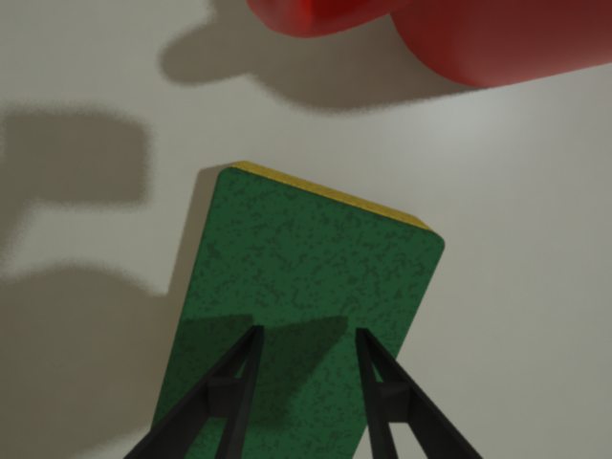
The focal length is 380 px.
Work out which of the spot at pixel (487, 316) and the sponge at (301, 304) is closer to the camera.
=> the sponge at (301, 304)
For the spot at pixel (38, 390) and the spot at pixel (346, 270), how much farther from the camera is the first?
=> 4.3 cm
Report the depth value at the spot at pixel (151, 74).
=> 11.8 cm
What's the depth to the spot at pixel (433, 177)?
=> 12.6 cm
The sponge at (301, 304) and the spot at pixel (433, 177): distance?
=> 6.1 cm
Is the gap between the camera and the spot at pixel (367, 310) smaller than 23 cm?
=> yes
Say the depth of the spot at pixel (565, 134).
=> 12.2 cm
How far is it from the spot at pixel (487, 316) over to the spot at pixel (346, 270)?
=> 6.7 cm
